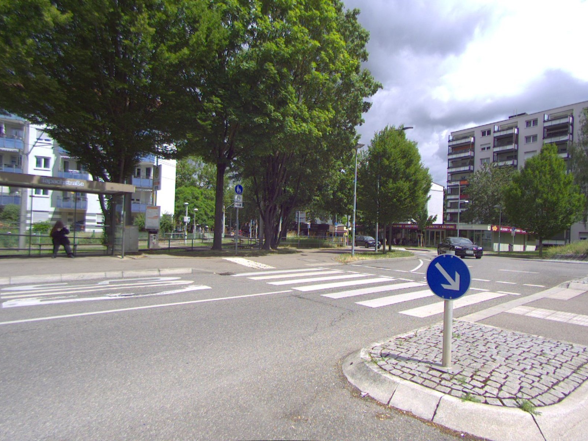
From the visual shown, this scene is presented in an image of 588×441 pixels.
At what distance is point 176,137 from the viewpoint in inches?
638

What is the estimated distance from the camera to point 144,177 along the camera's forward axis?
39605 millimetres

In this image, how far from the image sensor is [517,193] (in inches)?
1431

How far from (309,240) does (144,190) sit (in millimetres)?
20877

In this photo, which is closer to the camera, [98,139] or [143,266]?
[143,266]

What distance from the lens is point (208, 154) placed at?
1948 cm

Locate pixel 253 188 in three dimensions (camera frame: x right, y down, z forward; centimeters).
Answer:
(-283, -214, 2506)

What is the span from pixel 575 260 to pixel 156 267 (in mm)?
19278

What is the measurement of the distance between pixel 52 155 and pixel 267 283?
125ft

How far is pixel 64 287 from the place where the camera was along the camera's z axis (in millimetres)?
7506

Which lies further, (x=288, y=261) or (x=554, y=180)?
(x=554, y=180)

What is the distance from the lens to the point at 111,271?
30.6 feet

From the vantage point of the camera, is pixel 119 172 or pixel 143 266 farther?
pixel 119 172

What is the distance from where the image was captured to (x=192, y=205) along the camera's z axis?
50605 mm

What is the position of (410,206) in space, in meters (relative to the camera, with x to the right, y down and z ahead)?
(6.88, -0.79, 21.76)

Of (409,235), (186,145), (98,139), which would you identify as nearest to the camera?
(98,139)

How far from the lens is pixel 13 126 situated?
119ft

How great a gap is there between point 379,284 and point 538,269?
835 cm

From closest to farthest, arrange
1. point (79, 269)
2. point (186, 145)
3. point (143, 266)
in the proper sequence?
point (79, 269), point (143, 266), point (186, 145)

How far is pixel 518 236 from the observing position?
53921mm

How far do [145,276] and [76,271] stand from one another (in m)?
1.66

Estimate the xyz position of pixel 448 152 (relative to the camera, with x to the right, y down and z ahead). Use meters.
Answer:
(32.81, -13.91, 78.61)

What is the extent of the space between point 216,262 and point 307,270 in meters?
3.26
